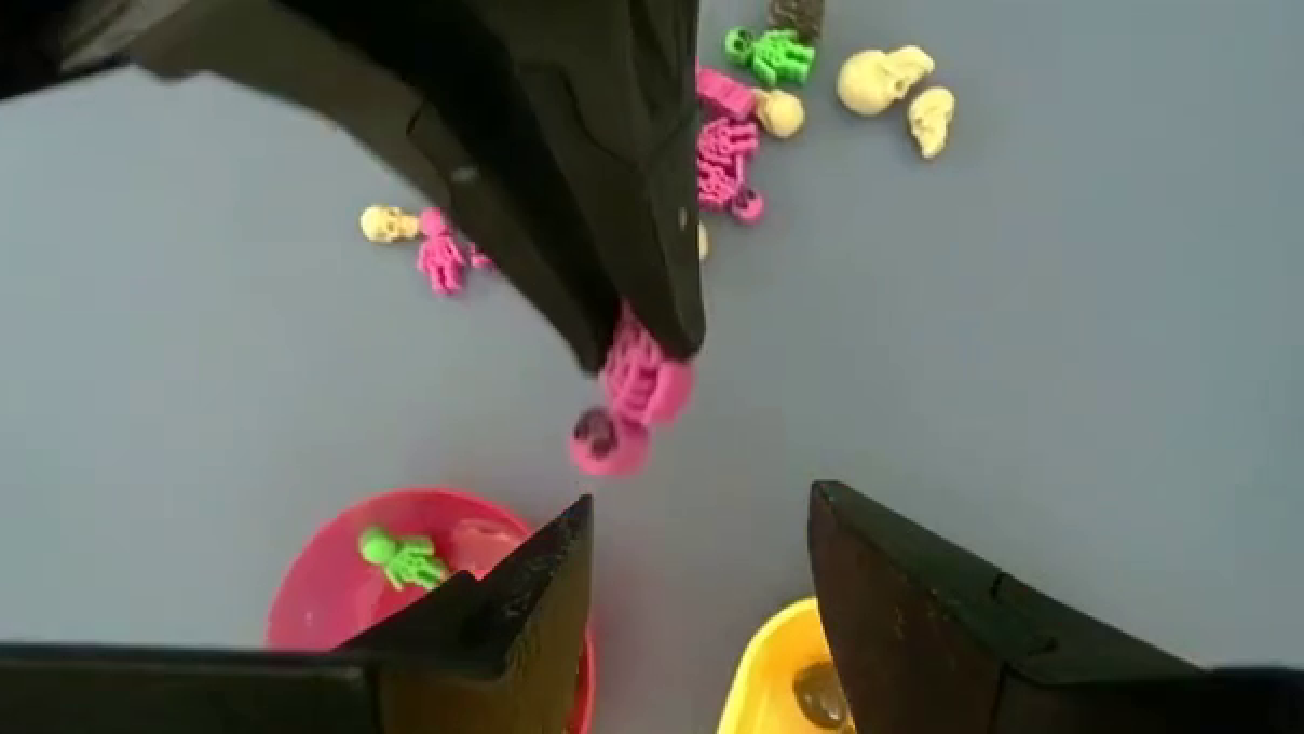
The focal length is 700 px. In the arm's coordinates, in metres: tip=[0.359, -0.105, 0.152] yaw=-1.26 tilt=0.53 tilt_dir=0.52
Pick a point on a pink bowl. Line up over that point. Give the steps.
Pink bowl: pixel (337, 596)
Where the gripper would land: (700, 516)
Error right in the picture: about -0.137 m
Error up in the picture: about -0.030 m
Picture right, in the arm's axes = (cos(yaw), sin(yaw)) = (cos(-1.26), sin(-1.26)) = (0.306, -0.952)
Picture up, in the arm's axes = (-sin(yaw), cos(yaw)) = (0.952, 0.306)
Move = error right * picture right + error up * picture up = -0.137 * (0.306, -0.952) + (-0.030) * (0.952, 0.306) = (-0.070, 0.121) m
Goal = tip + move = (0.359, -0.105) + (-0.070, 0.121) = (0.289, 0.016) m
Distance to move = sqrt((-0.070)^2 + 0.121^2) = 0.140 m
Lined up already (within 0.02 m)? 0.140 >= 0.02, so no
